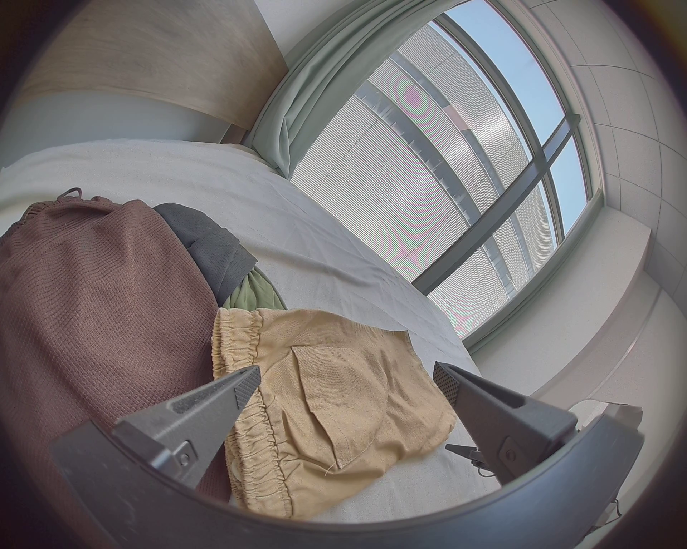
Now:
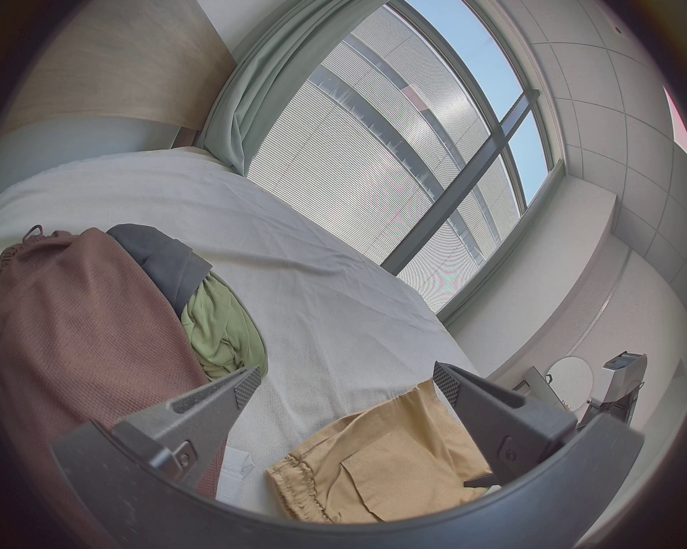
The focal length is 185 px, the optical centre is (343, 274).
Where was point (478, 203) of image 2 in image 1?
[513, 229]
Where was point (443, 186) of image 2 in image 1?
[480, 209]
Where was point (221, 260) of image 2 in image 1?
[264, 256]
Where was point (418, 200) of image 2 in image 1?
[453, 221]
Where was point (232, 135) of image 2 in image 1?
[280, 138]
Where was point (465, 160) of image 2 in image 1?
[503, 183]
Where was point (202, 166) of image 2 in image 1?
[248, 165]
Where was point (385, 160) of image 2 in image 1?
[423, 178]
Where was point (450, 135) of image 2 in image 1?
[490, 157]
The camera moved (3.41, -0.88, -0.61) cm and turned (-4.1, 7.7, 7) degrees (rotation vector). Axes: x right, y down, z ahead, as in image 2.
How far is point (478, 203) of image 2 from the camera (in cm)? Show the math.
Match in image 1: (513, 229)
Lens distortion: too large to triangulate
Estimated depth ~ 141.1 cm
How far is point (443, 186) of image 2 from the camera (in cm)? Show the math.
Match in image 1: (480, 209)
Lens distortion: too large to triangulate
Estimated depth ~ 134.0 cm
